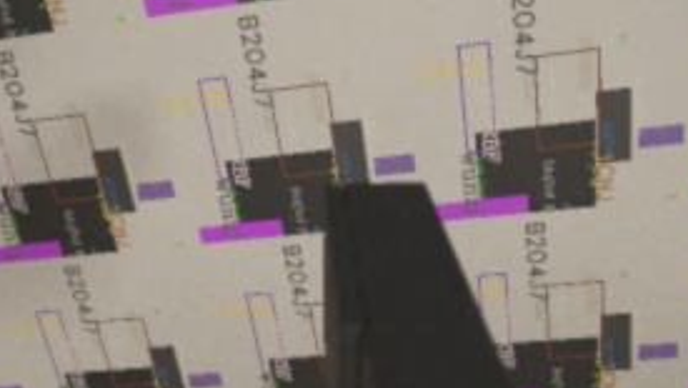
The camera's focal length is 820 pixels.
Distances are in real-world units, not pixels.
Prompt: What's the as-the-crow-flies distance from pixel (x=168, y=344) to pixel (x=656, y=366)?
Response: 123 millimeters

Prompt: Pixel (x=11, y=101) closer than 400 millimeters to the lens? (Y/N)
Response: Y

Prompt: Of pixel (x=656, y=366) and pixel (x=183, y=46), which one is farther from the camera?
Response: pixel (x=656, y=366)

